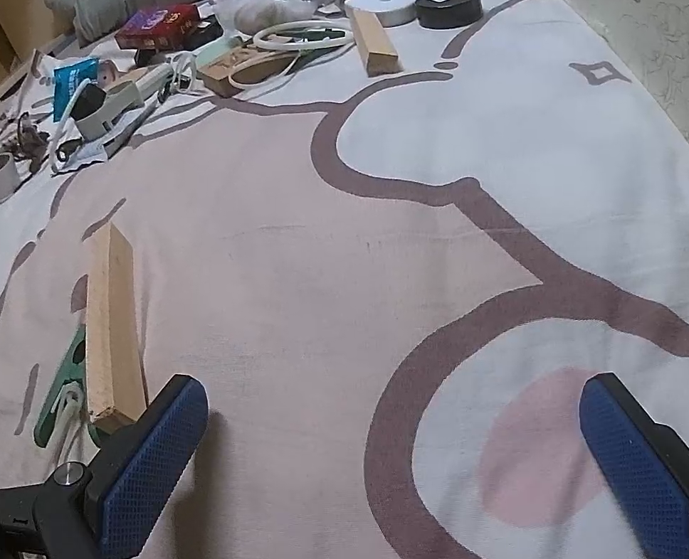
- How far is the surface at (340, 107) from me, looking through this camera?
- 21.4 cm.
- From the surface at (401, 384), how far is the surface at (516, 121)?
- 12.4 cm.
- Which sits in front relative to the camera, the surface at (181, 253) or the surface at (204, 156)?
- The surface at (181, 253).
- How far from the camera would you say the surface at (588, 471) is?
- 8.2 cm.
